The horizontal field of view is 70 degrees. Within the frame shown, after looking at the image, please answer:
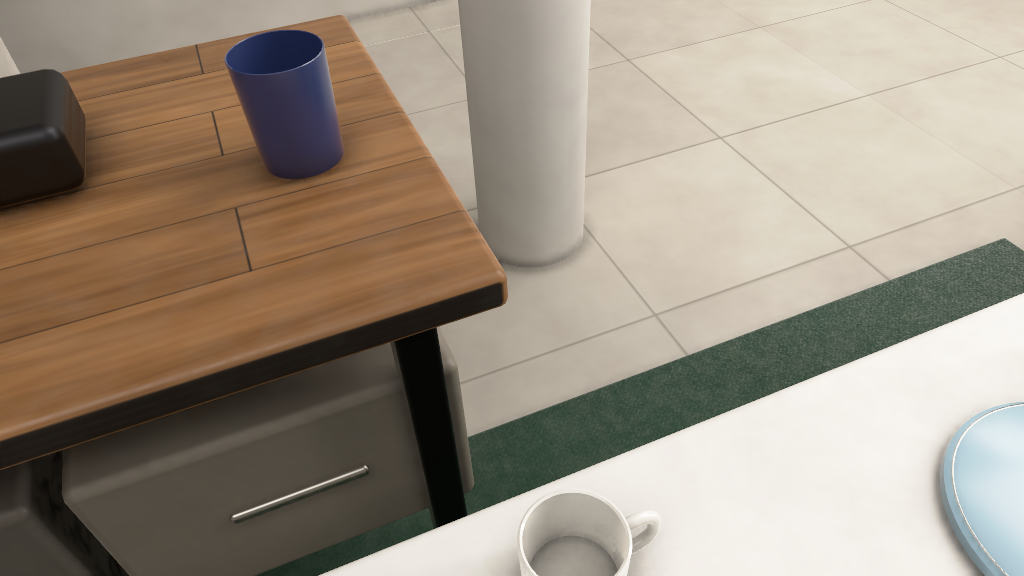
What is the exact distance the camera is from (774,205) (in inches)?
86.16

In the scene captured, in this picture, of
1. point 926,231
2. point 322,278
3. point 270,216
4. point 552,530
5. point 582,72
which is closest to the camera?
point 552,530

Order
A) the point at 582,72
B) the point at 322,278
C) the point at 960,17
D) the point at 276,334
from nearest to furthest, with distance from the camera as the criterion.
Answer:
the point at 276,334, the point at 322,278, the point at 582,72, the point at 960,17

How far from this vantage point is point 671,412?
163.8 cm

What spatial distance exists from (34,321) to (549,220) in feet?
4.421

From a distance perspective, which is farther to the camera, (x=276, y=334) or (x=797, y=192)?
(x=797, y=192)

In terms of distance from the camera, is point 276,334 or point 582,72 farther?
point 582,72

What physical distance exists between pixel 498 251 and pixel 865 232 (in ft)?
3.409

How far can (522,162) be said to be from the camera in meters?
1.798

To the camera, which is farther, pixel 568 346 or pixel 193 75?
pixel 568 346

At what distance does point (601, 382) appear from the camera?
173.5 centimetres

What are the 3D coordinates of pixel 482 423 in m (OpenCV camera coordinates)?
(-0.067, 0.306, 1.665)

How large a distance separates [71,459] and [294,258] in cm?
34.8

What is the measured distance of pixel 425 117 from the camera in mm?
2634

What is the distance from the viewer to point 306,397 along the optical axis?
0.876 m

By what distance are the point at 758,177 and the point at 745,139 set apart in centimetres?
21.6

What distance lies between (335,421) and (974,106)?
2568 mm

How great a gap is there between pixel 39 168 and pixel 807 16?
3039 mm

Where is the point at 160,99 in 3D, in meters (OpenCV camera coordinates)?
(-0.499, -0.267, 1.045)

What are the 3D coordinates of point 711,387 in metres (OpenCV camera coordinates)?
(0.456, 0.227, 1.684)

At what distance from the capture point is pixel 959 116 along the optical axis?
2494 millimetres

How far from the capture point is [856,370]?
78.2 cm

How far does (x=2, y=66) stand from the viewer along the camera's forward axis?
2014mm
